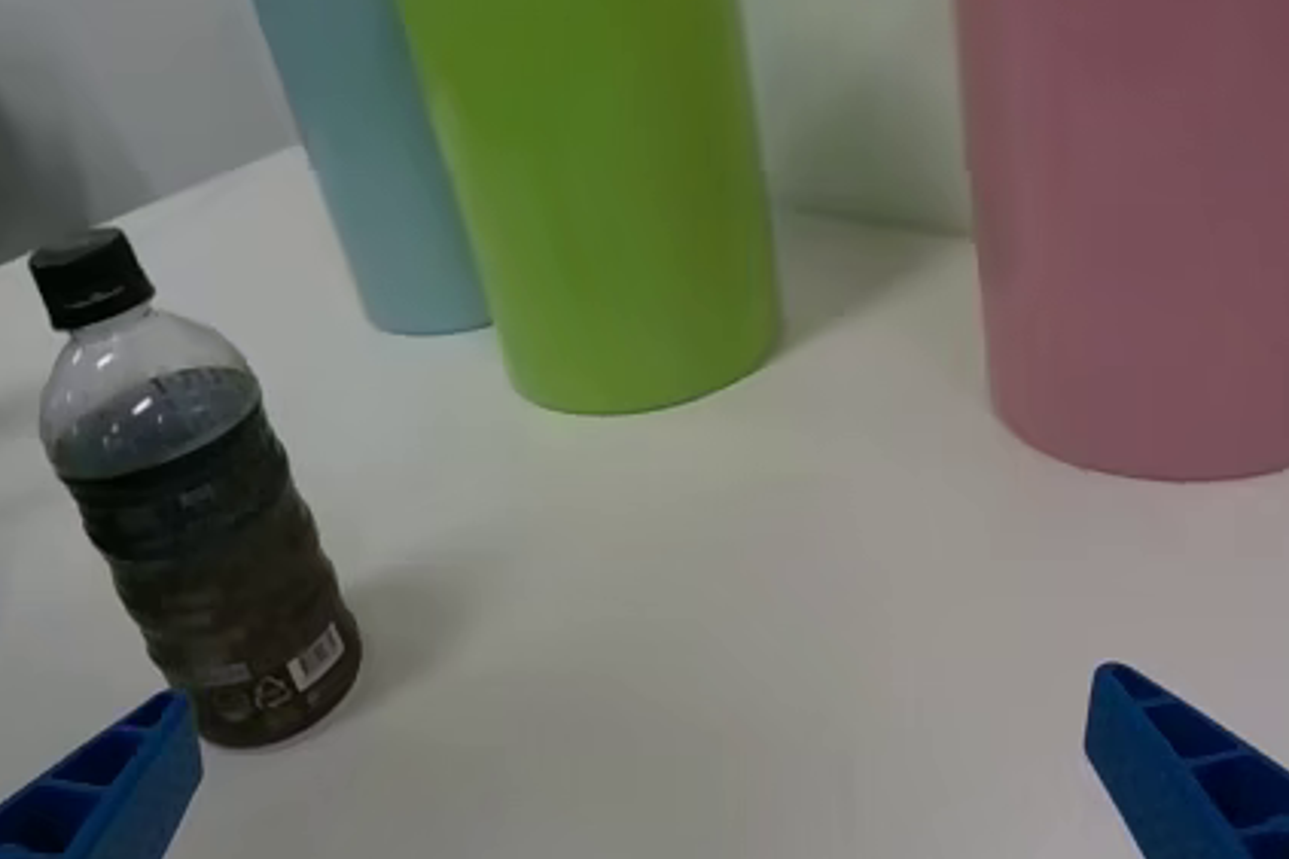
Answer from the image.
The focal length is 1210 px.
Question: Would making a life-size cutout of the lime green bin @ column 595, row 117 as large as the black cap @ column 99, row 275 really is require scaling it up?
Answer: no

Question: Answer true or false: the bottle @ column 175, row 458 would be the shorter one if set beside the black cap @ column 99, row 275.
Answer: false

